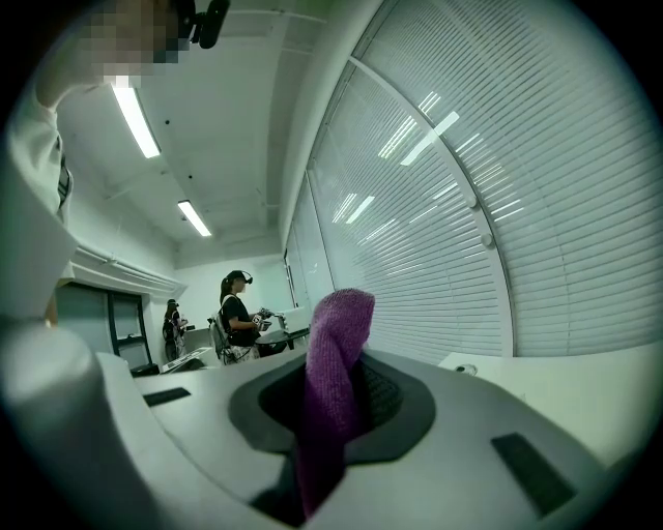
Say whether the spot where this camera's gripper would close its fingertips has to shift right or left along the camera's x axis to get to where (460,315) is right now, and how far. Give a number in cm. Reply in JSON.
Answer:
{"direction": "right", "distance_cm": 41.5}

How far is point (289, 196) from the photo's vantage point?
238.1 cm

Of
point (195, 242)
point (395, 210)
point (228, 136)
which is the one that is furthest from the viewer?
point (195, 242)

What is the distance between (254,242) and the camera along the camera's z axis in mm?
4236

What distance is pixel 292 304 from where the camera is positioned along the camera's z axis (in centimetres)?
418.1

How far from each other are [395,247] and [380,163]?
40.2 cm

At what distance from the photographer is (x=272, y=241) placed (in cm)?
442.0

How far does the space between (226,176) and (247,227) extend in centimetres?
203.8

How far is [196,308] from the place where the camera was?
3.29 m

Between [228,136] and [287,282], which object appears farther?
[287,282]

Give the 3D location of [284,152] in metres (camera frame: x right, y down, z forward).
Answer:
(-0.873, -2.049, 2.348)

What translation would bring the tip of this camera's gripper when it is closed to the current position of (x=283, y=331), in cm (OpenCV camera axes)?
(-63.4, 76.6, 176.4)

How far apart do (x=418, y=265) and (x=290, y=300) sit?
4041 mm

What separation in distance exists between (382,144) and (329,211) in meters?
0.68

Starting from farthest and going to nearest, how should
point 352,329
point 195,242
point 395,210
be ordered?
point 195,242 > point 395,210 > point 352,329

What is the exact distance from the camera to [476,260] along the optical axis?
35.5cm

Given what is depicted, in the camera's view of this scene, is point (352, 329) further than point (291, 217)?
No

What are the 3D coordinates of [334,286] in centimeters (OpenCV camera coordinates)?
(0.5, 16.0, 134.3)

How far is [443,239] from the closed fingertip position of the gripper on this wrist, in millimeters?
517

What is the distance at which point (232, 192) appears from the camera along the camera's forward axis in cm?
280.0

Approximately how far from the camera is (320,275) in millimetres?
1616

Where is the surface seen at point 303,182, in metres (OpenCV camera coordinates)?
(-0.367, -1.026, 1.731)

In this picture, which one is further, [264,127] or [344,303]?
[264,127]

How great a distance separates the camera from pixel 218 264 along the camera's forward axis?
375.9cm

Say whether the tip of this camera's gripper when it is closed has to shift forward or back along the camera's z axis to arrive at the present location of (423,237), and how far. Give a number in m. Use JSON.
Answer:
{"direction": "forward", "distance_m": 0.410}

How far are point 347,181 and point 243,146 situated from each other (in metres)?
2.33

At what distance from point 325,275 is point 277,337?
96.9 centimetres
